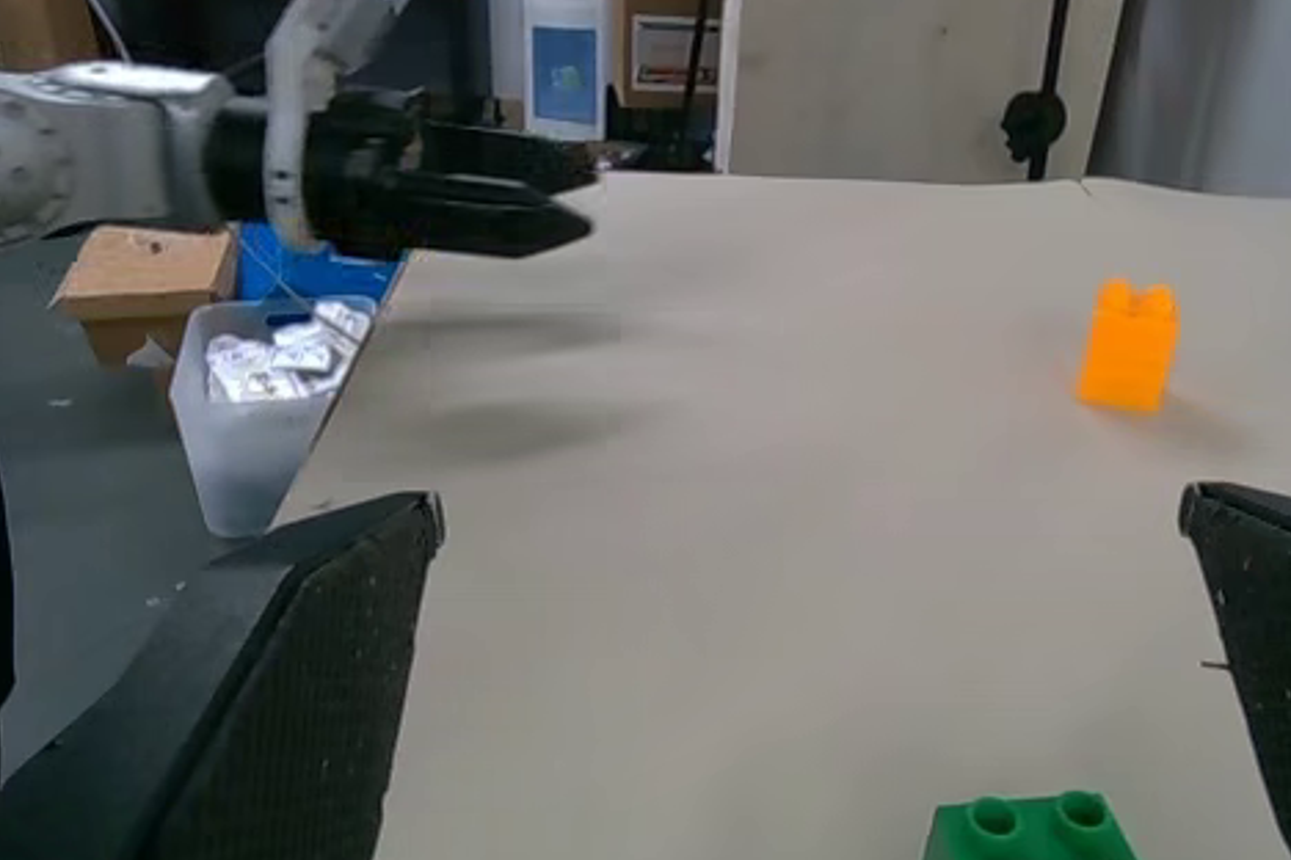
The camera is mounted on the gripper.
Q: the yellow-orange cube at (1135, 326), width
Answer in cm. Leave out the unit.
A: 3.1
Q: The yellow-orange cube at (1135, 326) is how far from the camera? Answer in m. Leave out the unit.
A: 0.412
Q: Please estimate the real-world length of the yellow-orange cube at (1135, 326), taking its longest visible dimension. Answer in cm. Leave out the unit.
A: 4.5
